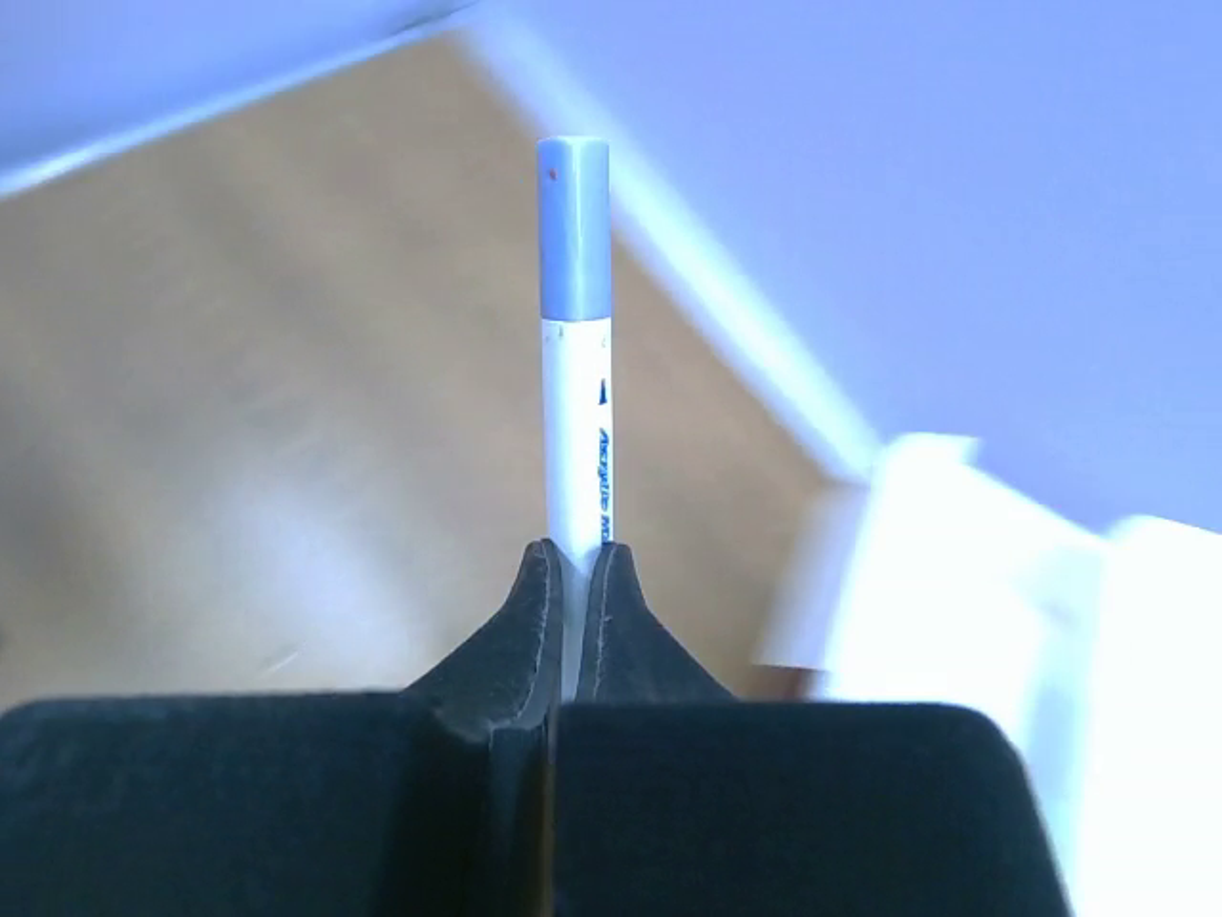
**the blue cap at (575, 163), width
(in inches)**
0.5 in.

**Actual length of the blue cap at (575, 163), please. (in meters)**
0.028 m.

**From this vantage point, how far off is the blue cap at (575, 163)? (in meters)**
0.119 m.

